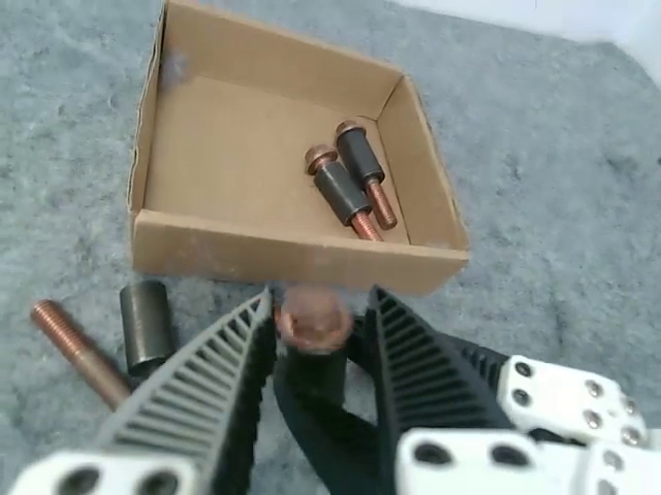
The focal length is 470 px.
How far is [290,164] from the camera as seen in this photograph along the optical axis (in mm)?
247

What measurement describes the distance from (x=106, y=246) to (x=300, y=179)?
10.0 centimetres

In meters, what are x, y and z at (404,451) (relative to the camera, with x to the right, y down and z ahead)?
(0.012, 0.031, 0.071)

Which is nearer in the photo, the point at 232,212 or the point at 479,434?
the point at 479,434

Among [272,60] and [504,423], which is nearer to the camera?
[504,423]

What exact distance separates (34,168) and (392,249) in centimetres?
15.0

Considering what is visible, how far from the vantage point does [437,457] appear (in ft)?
0.24

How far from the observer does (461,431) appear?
7.9 centimetres

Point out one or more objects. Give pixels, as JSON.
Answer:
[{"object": "bolt", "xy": [313, 318]}, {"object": "cardboard box", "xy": [290, 253]}]

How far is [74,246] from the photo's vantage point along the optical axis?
0.592 feet

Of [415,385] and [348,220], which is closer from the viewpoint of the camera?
[415,385]

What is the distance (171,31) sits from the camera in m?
0.23

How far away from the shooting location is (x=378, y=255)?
197mm

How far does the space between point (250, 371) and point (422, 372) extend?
3.6cm

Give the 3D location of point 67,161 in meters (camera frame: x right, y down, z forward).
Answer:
(-0.107, -0.036, 0.198)

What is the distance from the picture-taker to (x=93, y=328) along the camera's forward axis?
16.8cm

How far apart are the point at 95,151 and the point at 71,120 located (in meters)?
0.02

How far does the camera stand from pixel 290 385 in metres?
0.12
